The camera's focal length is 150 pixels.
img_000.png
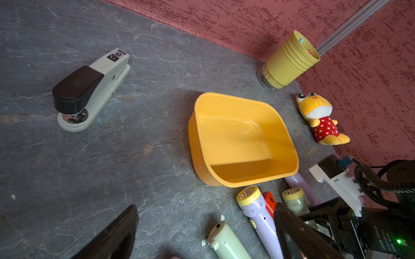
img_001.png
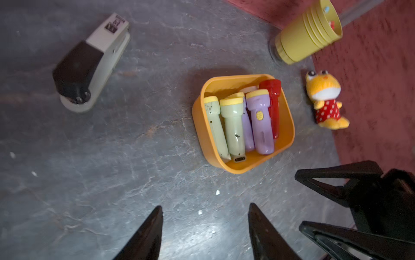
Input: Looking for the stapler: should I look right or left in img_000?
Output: left
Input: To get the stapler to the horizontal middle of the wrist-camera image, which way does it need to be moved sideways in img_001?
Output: right
